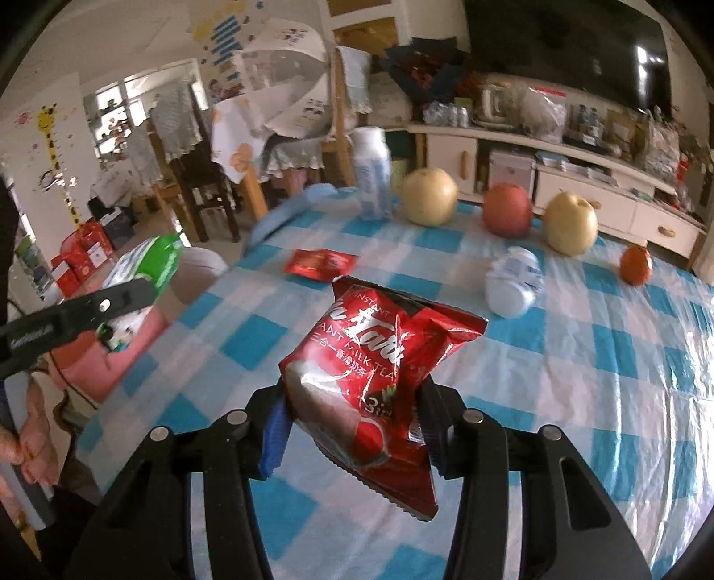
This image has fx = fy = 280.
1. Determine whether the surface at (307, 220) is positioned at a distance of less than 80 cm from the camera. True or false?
true
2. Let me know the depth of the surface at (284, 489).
14.4 cm
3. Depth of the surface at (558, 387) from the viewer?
16.5 cm
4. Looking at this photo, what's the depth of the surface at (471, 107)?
103.2 cm
